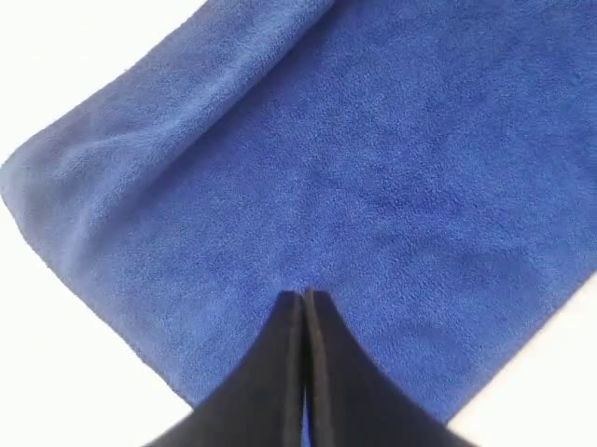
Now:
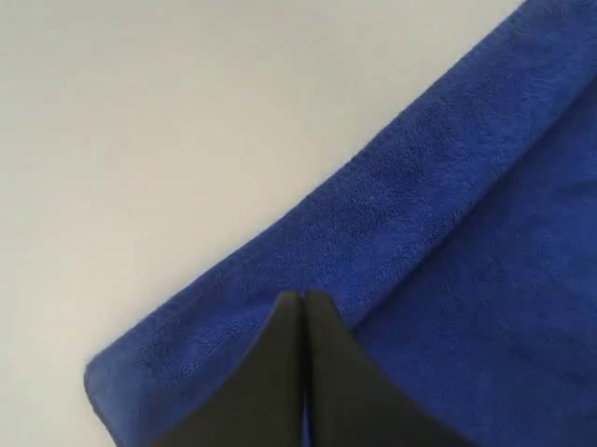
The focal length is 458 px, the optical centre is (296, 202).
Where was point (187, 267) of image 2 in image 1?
[74, 104]
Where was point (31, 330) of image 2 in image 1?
out of view
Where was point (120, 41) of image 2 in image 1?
out of view
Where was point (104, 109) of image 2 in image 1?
out of view
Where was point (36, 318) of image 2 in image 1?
out of view
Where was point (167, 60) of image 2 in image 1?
out of view
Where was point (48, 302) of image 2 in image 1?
out of view
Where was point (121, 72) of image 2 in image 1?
out of view
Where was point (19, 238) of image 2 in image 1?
out of view
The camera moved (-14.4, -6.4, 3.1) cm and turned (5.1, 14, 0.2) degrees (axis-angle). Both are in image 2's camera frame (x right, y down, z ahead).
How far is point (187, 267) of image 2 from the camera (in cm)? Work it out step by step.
In image 1: (74, 104)
Lens distortion: small
Without the rotation = (74, 104) rotated by (-5.1, -14, -0.2) degrees = (-81, 134)
Shift in x = -81 - 187 = -268 px
Pixels from centre = -81 - 296 = -377 px
Depth = (focal length · move right - pixels from centre · move ahead) / shift = (458 · (-14.4) - (-377) · 3.1) / (-268) = (-6595.2 - (-1168.7)) / (-268) = -5426.5 / (-268) = 20.2 cm
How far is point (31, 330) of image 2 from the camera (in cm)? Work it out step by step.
In image 1: out of view, so can't triangulate
Depth ≈ 19.2 cm
